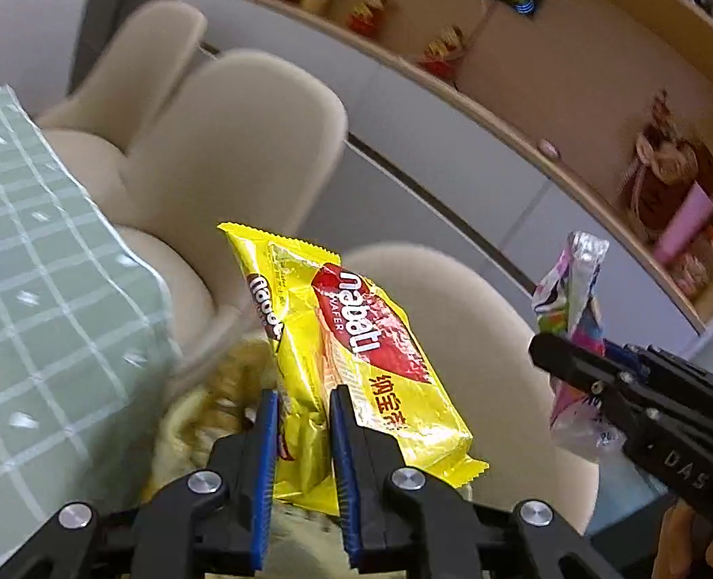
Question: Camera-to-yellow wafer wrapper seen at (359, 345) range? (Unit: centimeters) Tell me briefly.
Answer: 13.9 centimeters from the camera.

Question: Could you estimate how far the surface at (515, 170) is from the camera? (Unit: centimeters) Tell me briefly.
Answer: Approximately 71.1 centimeters.

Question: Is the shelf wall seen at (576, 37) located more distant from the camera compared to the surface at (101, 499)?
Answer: yes

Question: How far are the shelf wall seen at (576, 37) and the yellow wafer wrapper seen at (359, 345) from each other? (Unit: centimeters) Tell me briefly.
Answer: 103.7 centimeters or so.

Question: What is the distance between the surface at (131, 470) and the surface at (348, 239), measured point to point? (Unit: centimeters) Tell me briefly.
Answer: Looks like 76.2 centimeters.

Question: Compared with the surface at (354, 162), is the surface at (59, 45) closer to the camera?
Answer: no

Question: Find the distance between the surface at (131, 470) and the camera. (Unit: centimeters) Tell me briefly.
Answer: It's roughly 25.5 centimeters from the lens.

